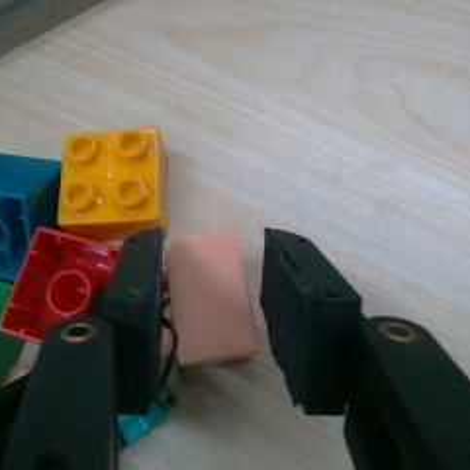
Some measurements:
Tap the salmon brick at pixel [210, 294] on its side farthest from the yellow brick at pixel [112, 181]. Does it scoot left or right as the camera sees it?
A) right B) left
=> B
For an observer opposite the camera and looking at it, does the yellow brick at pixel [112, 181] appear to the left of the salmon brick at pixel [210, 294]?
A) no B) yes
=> A
